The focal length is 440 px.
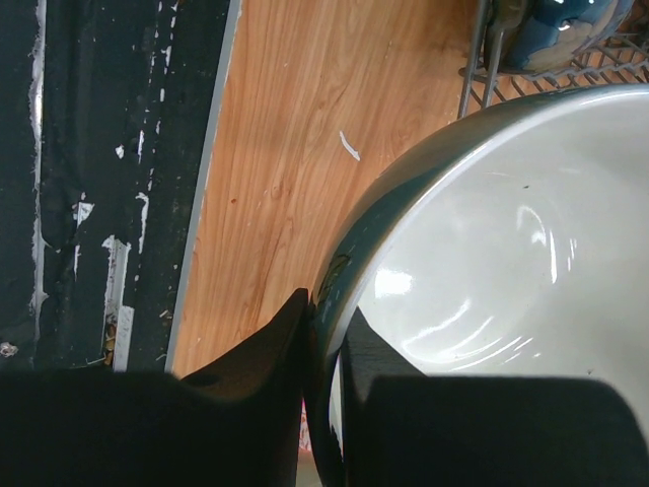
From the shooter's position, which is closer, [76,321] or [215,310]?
[76,321]

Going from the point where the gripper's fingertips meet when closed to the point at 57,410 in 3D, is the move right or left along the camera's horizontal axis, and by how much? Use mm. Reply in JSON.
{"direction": "left", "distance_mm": 20}

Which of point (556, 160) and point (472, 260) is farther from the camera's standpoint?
point (472, 260)

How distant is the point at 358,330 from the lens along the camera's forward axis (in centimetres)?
10.3

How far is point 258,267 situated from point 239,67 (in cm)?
15.8

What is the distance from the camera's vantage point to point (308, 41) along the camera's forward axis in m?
0.291

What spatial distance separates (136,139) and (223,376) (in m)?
0.234

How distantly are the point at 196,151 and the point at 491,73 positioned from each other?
0.202m

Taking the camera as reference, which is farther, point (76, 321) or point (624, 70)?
point (624, 70)

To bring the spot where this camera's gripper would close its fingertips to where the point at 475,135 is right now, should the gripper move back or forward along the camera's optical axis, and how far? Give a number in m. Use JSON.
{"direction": "back", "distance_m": 0.051}

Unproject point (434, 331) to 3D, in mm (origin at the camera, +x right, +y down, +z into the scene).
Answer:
(47, 37, 184)

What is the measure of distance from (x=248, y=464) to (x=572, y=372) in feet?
0.560

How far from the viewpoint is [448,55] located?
1.165 feet

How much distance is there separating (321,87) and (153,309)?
209mm

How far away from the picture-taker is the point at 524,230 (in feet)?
0.571

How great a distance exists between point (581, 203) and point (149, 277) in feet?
0.914

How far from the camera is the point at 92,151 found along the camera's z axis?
260 mm

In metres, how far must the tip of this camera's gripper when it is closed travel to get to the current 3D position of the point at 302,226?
0.221

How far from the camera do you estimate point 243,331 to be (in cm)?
39.3

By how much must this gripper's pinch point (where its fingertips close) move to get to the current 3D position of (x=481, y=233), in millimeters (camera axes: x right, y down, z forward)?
(62, -22, 22)

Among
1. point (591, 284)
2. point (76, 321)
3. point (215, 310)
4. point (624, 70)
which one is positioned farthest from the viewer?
point (624, 70)

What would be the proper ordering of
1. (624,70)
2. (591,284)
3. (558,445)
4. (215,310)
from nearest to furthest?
(558,445) < (591,284) < (215,310) < (624,70)

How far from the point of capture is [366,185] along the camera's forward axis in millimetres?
380

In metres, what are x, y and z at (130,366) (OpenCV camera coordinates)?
(-0.154, 0.098, 0.353)

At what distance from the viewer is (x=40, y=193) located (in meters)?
0.256

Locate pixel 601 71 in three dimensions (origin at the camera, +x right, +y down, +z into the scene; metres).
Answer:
(0.304, -0.188, 0.460)

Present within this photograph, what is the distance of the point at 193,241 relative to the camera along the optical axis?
1.064 ft
